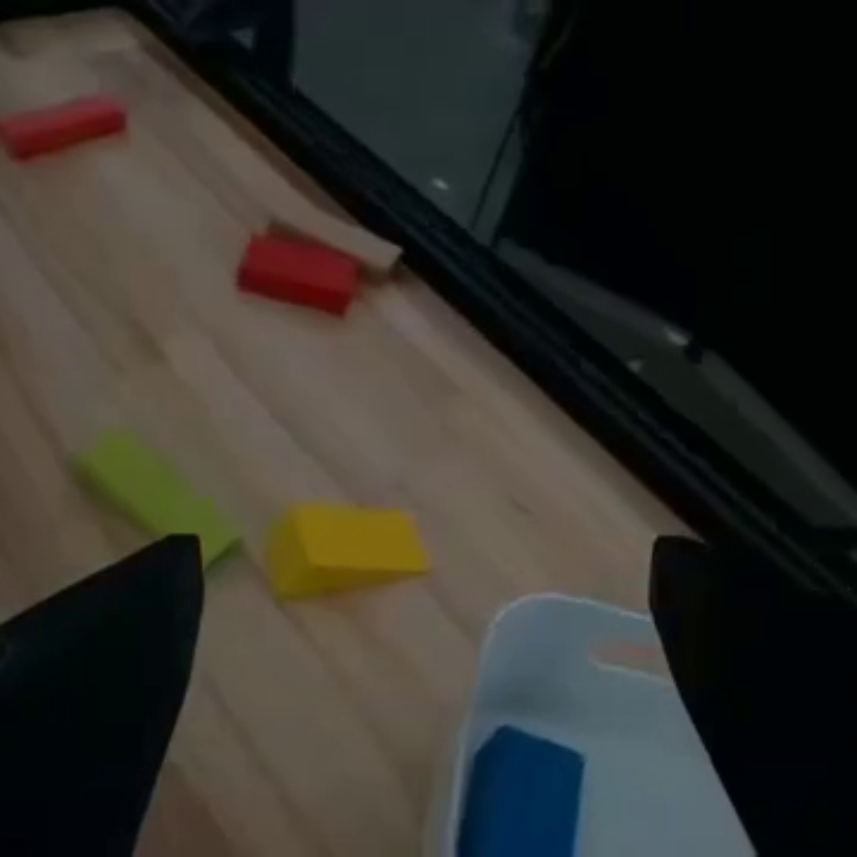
Prompt: If a scanner bar swept this photo starting at its right side, which would it pass over sooner, the red block near (298, 267) or the green bar?
Response: The red block.

Prompt: Starting at the red block near (298, 267) and applying the offset to the green bar twice, on which side of the green bar do you land, left or right?
Response: Left.

